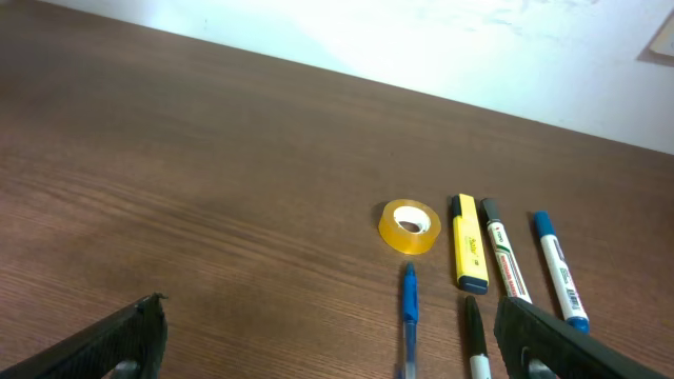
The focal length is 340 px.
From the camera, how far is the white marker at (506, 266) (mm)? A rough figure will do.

302

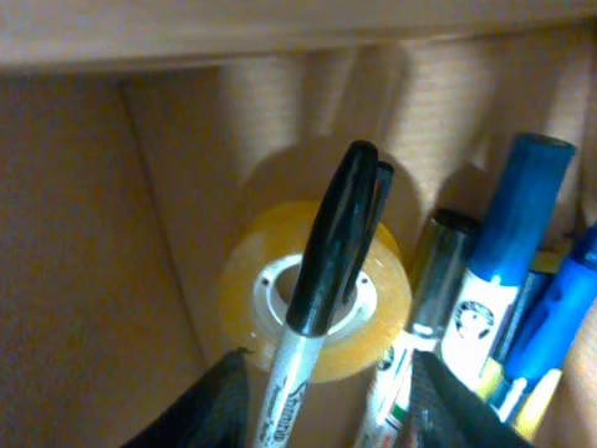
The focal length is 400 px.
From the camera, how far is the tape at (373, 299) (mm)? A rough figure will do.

119

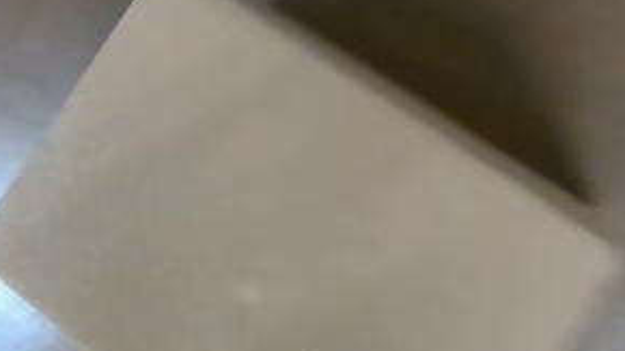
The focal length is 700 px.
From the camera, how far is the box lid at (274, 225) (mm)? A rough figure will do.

256

